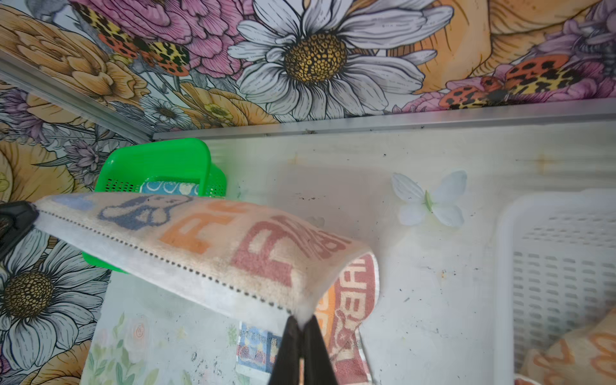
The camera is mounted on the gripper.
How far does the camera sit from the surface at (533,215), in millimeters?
~214 millimetres

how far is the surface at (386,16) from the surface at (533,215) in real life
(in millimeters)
~251 millimetres

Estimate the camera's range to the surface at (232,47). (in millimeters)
~327 millimetres

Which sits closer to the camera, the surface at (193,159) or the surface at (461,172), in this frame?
the surface at (461,172)

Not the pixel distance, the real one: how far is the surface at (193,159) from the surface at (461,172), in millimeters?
~517 millimetres

